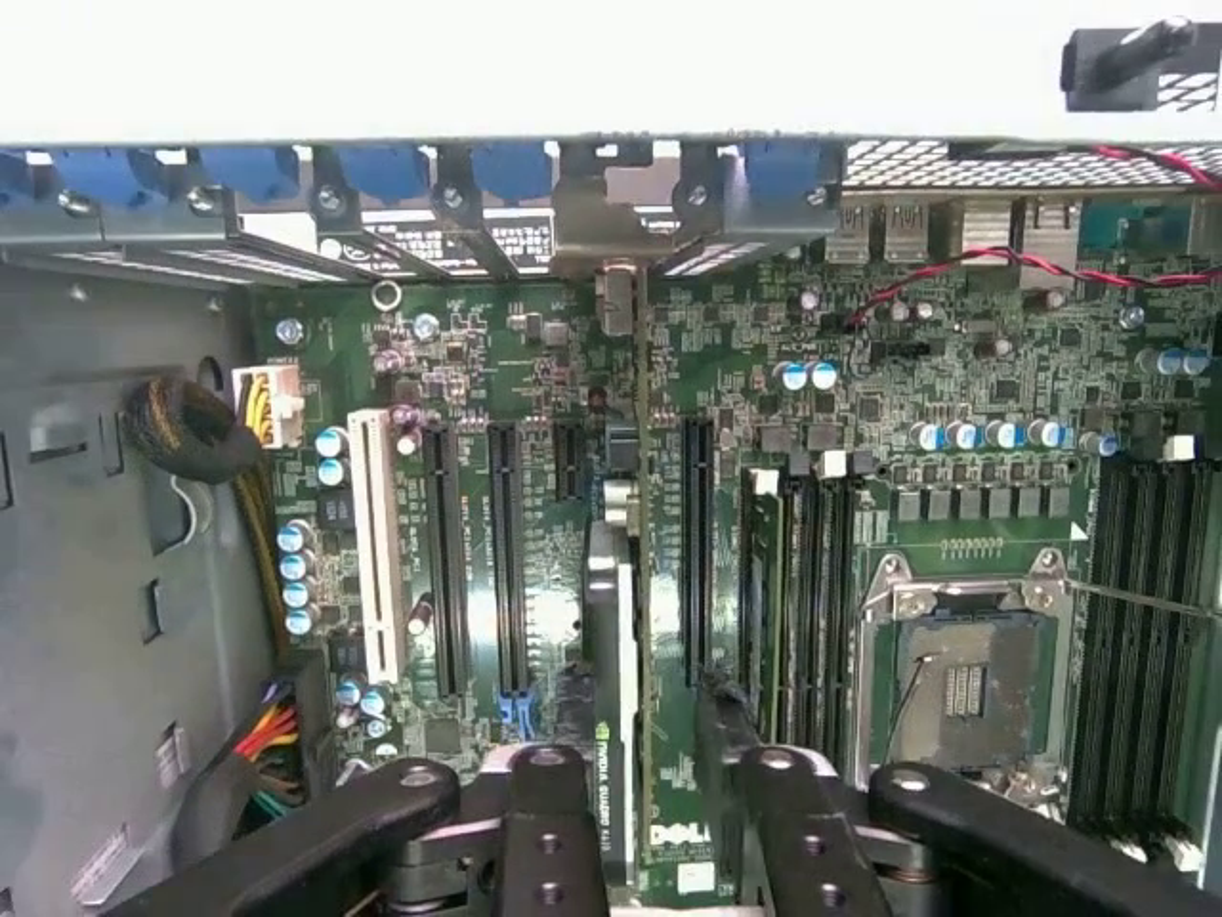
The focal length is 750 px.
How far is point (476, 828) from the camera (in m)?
0.093
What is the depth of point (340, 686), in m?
0.243
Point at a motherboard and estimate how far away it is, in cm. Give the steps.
Location: (575, 505)
Edge pixels: (286, 621), (1208, 503)
Span in pixels = √((1208 − 286)² + (621 − 503)²) = 930 px
Real span ≈ 30.9 cm
Distance = focal length × real span / span in pixels = 750 × 30.9 / 930 = 24.9 cm
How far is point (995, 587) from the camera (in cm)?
25.1
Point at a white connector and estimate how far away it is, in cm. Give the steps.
Location: (277, 419)
Edge pixels: (265, 366), (275, 448)
Span in pixels = √((275 − 265)² + (448 − 366)²) = 83 px
Real span ≈ 2.3 cm
Distance = focal length × real span / span in pixels = 750 × 2.3 / 83 = 20.8 cm
